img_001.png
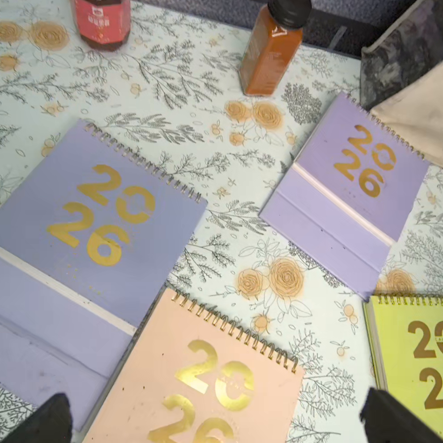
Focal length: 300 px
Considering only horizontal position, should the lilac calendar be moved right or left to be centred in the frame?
Left
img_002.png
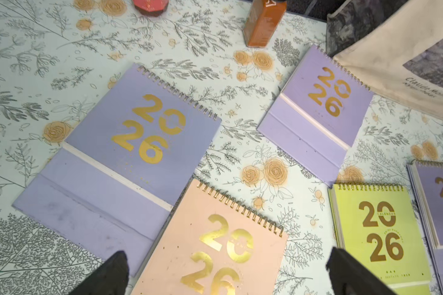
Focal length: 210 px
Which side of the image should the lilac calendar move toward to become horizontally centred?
Left
